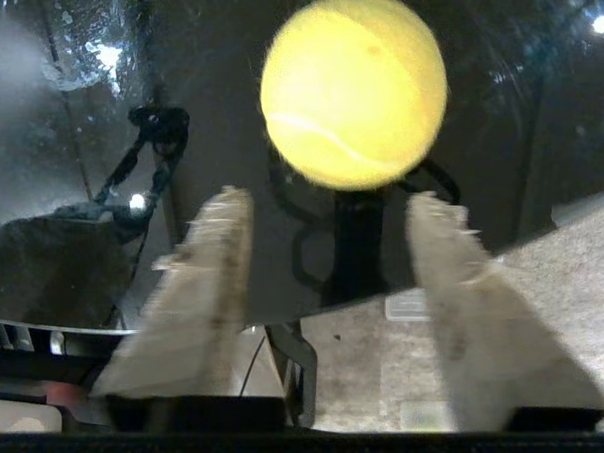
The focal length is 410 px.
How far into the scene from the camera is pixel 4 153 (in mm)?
221

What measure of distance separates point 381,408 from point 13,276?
69.6 cm

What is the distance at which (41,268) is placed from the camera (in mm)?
245

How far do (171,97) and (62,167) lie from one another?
0.256 ft

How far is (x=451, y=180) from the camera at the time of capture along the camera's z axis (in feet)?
0.646

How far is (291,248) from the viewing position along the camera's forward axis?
0.218 metres

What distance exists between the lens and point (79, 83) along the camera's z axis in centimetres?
20.2

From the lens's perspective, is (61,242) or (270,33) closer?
(270,33)

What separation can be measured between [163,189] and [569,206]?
8.04 inches

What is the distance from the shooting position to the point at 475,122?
0.614 feet

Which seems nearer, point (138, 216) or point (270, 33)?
point (270, 33)

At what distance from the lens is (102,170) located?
0.713 feet

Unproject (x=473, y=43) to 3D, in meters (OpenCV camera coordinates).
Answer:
(0.074, -0.080, 0.176)

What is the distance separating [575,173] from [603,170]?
0.039ft

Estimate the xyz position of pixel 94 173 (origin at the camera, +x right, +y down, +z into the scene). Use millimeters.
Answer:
(-114, -29, 219)

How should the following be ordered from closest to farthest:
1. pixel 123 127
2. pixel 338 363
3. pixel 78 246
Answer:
pixel 123 127 → pixel 78 246 → pixel 338 363

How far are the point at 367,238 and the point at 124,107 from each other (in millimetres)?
142

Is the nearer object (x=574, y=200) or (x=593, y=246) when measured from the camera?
(x=574, y=200)

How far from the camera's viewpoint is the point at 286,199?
8.22 inches

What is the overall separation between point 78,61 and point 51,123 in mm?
37

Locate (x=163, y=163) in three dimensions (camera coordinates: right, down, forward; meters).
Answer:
(-0.074, -0.033, 0.211)

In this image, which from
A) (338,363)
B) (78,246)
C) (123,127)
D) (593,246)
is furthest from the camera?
(338,363)

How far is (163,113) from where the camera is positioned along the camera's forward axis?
20.2cm
